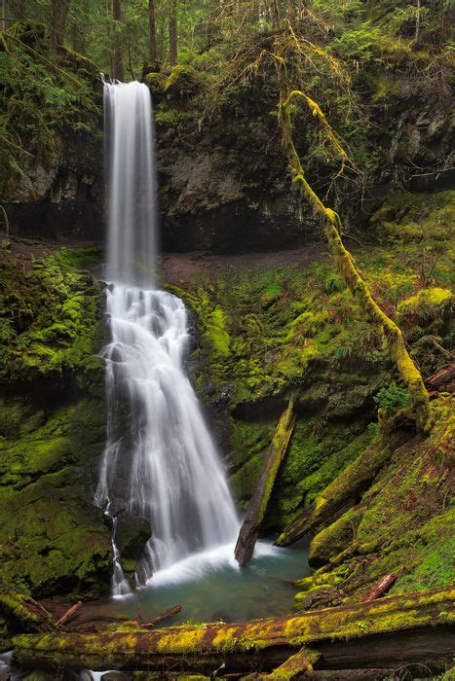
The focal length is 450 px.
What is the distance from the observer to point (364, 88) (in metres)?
12.8

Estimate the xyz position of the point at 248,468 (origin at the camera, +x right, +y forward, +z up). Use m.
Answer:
(0.43, 8.99, -2.58)

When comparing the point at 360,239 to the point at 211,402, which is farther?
the point at 360,239

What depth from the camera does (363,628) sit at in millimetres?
3203

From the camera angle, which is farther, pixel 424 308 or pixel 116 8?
pixel 116 8

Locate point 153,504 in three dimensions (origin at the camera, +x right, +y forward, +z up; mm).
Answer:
(-1319, 7957, -2925)

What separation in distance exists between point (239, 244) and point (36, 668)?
38.5ft

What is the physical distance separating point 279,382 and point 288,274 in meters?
4.17

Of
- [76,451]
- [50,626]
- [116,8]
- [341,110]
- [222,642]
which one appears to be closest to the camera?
[222,642]

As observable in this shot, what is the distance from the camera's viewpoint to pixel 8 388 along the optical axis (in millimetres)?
7879

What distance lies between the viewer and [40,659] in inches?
183

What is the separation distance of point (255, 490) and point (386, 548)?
3381 millimetres

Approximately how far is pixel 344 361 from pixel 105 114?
10093 mm

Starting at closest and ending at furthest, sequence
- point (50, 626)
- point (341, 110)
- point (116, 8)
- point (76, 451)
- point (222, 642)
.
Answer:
1. point (222, 642)
2. point (50, 626)
3. point (76, 451)
4. point (341, 110)
5. point (116, 8)

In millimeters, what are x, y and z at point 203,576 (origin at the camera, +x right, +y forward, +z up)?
(-374, 6863, -3630)

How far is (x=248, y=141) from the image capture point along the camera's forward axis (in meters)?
12.9

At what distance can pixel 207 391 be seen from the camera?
9773mm

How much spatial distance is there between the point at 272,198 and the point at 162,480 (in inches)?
348

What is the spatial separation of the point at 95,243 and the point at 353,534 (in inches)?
429

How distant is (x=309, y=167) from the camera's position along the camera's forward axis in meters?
12.7

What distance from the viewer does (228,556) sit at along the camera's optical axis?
293 inches

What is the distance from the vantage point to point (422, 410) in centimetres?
673

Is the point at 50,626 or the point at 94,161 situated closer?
the point at 50,626
